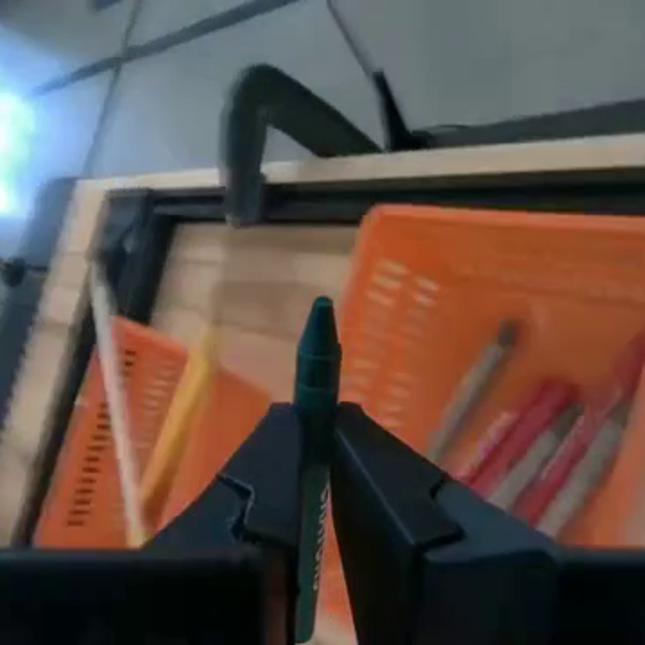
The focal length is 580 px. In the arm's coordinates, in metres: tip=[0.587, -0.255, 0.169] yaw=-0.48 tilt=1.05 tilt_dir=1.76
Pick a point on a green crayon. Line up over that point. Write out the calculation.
Green crayon: at (314, 384)
Going straight down, the gripper lands at: (602, 488)
Offset right in the picture ≈ 0.008 m, after correcting for the viewing angle (in raw pixels, the point is left of the landing spot)
Offset up in the picture ≈ 0.004 m
Picture right, in the arm's axes = (cos(yaw), sin(yaw)) = (cos(-0.48), sin(-0.48)) = (0.887, -0.462)
Picture up, in the arm's axes = (-sin(yaw), cos(yaw)) = (0.462, 0.887)
Move = offset right * picture right + offset up * picture up = 0.008 * (0.887, -0.462) + 0.004 * (0.462, 0.887) = (0.009, 0.000) m
Goal = tip + move = (0.587, -0.255) + (0.009, 0.000) = (0.596, -0.255) m
Length of the move = sqrt(0.009^2 + 0.000^2) = 0.009 m
Lined up before moving (within 0.02 m)? 0.009 < 0.02, so yes
